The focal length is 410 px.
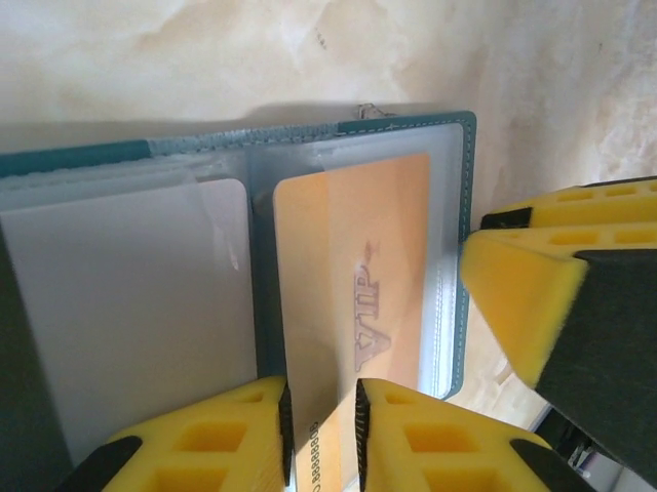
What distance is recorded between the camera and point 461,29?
4.63 inches

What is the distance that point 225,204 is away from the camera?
7.0 cm

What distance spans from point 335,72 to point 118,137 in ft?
0.164

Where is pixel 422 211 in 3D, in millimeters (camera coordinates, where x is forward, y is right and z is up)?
(109, 27, 10)

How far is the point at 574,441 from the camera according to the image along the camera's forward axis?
29.4 cm

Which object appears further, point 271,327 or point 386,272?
point 386,272

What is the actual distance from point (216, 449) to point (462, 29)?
12.6cm

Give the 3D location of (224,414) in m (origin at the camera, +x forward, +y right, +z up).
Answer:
(0.071, -0.017, -0.029)

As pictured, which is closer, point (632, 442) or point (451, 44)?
point (632, 442)

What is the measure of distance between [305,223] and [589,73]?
0.597 feet

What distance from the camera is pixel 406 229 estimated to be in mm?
105

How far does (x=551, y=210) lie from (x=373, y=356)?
0.073m

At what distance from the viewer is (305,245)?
0.079 m

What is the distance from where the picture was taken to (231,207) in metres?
0.071

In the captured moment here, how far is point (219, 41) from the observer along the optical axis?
0.244 feet

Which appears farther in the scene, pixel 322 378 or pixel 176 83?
pixel 322 378

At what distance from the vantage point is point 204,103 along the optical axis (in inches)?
2.96

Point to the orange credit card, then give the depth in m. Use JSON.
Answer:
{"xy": [354, 297], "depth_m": 0.095}
